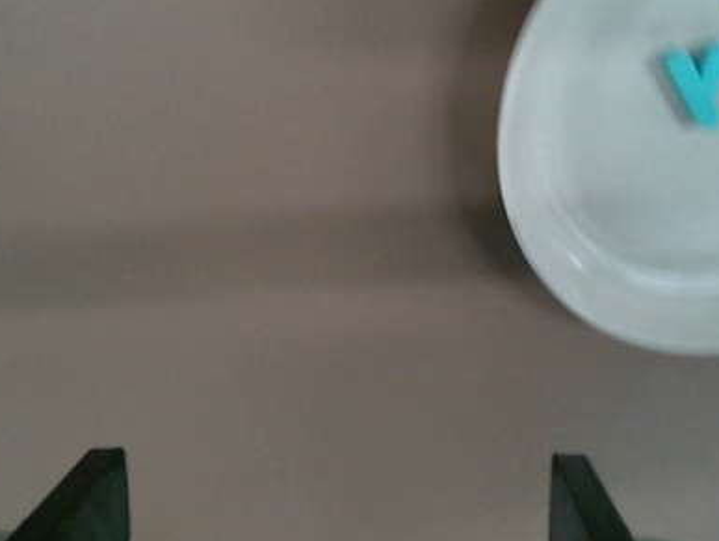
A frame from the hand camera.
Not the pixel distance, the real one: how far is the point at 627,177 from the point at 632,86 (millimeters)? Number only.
38
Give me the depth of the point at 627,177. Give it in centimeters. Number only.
27.9
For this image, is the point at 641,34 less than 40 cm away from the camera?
Yes
